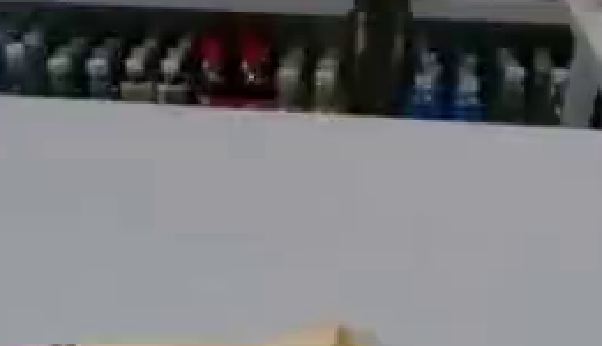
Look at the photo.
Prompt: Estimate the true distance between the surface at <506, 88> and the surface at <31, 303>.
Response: 111 centimetres

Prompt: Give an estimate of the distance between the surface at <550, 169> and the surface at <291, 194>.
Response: 20 centimetres

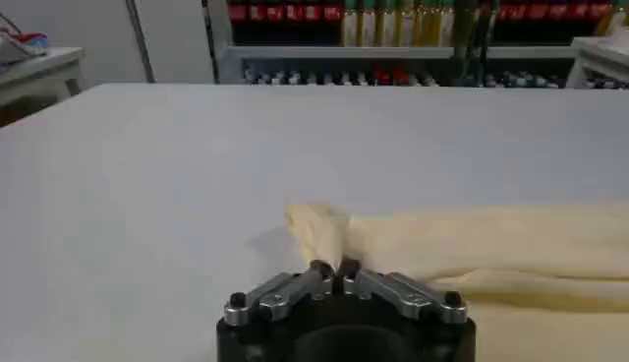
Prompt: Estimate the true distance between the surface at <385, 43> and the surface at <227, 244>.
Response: 120 centimetres

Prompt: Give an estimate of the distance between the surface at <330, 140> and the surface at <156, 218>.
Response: 22 centimetres

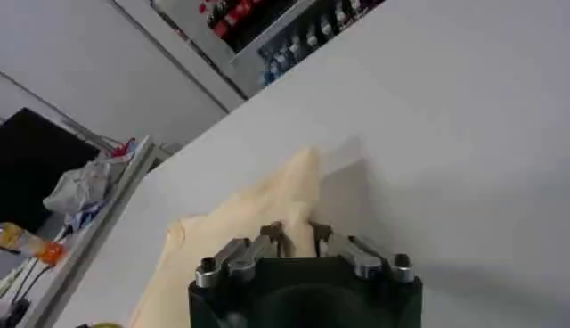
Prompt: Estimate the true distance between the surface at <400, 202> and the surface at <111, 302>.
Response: 46 centimetres

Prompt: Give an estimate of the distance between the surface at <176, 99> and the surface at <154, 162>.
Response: 119 centimetres

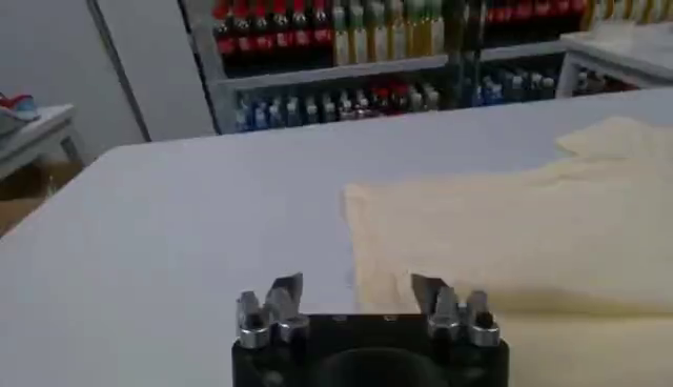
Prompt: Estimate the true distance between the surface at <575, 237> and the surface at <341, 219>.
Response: 25 centimetres

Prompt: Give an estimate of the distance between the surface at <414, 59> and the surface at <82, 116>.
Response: 186 centimetres

